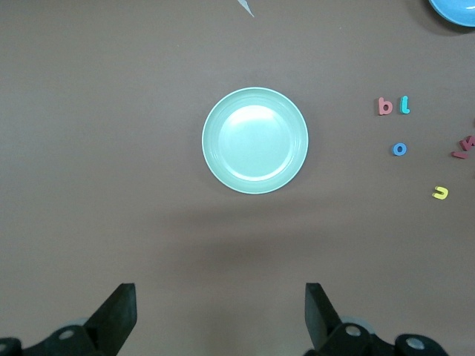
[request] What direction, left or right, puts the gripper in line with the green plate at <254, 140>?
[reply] The answer is right.
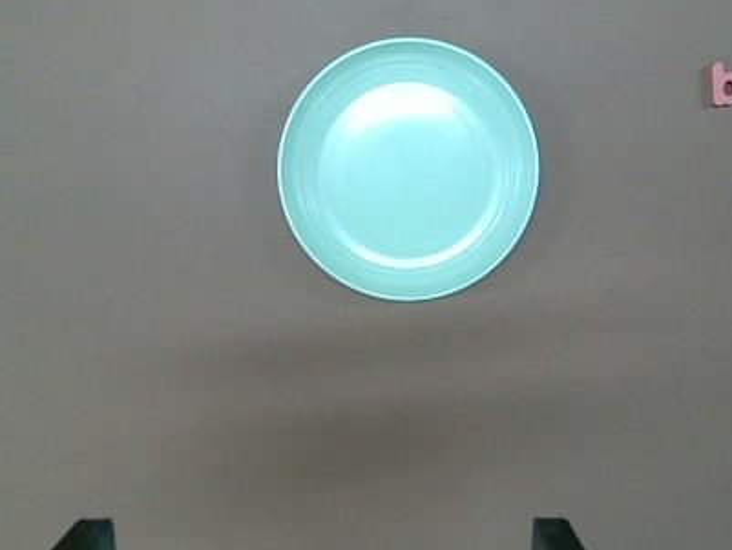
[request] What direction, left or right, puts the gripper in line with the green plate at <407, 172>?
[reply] The answer is right.
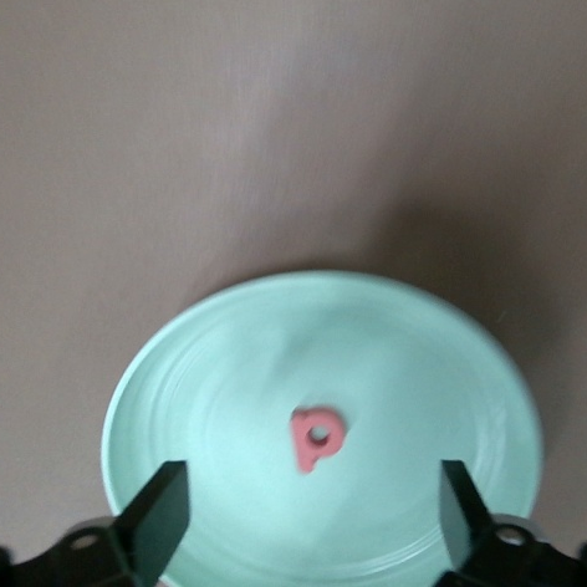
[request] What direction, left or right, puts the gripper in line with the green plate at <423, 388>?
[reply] The answer is right.
